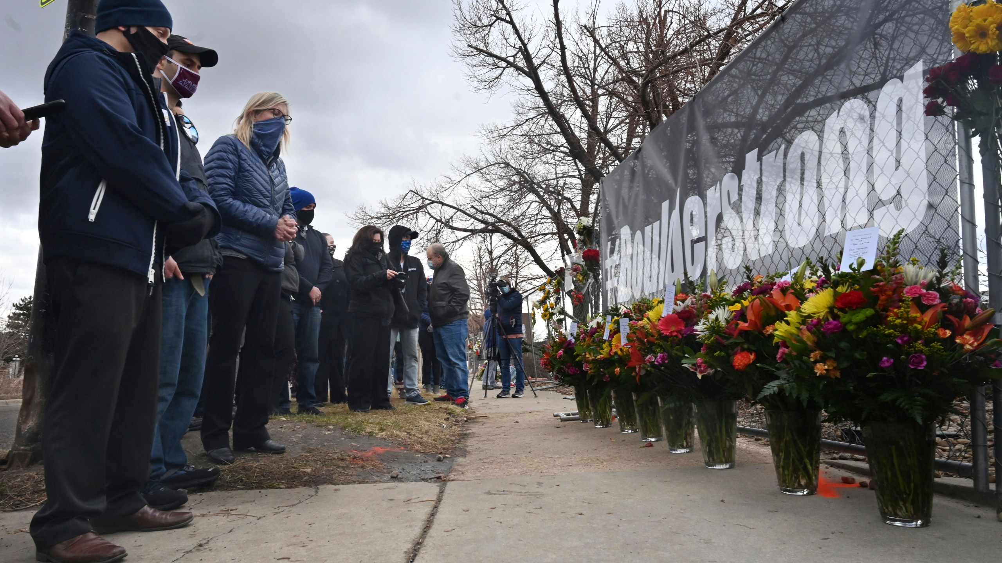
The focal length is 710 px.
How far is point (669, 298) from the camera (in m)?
3.908
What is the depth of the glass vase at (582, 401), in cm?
633.6
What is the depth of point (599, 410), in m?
5.801
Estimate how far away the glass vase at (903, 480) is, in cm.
228.3
